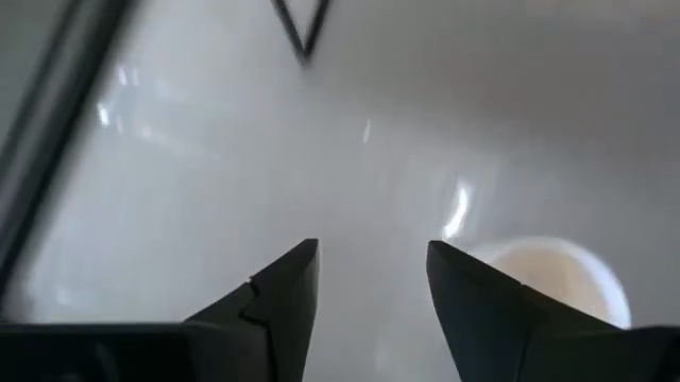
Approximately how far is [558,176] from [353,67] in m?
0.21

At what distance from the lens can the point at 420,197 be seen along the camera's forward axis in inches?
12.05

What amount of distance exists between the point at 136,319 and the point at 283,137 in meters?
0.21

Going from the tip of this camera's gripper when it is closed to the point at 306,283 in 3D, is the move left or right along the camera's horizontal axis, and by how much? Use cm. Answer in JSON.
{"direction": "left", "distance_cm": 1.9}

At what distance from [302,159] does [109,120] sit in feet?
0.65

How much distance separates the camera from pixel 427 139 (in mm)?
314

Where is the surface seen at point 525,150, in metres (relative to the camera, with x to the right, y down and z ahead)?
(0.163, -0.040, 0.306)

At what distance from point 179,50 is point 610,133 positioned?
1.370ft

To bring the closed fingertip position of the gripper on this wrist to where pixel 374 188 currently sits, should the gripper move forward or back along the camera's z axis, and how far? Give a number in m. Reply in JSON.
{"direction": "forward", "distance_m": 0.200}

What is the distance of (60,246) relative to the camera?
318 mm

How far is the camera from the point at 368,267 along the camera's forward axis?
0.30m

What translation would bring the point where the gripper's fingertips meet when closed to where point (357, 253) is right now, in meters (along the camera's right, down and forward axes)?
(0.003, 0.032, 0.193)

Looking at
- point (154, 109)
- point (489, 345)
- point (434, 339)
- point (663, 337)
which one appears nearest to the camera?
point (663, 337)

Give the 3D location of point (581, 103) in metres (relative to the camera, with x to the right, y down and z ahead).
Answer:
(0.217, -0.083, 0.310)

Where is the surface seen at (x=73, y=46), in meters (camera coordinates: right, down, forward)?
(-0.271, -0.150, 0.342)

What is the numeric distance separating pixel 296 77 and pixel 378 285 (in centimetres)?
21.0

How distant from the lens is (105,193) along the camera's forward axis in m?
0.33

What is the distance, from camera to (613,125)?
0.30m

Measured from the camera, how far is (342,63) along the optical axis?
333 millimetres

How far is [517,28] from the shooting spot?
0.33 m

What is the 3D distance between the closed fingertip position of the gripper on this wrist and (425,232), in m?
0.20

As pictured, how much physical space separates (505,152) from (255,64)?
251 mm

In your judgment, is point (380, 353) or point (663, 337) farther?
point (380, 353)

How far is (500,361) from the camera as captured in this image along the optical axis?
0.07 m

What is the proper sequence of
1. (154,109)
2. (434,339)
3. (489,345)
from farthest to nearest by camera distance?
(154,109) > (434,339) > (489,345)

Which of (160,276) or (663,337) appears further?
(160,276)

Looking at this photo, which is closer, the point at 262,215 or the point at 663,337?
the point at 663,337
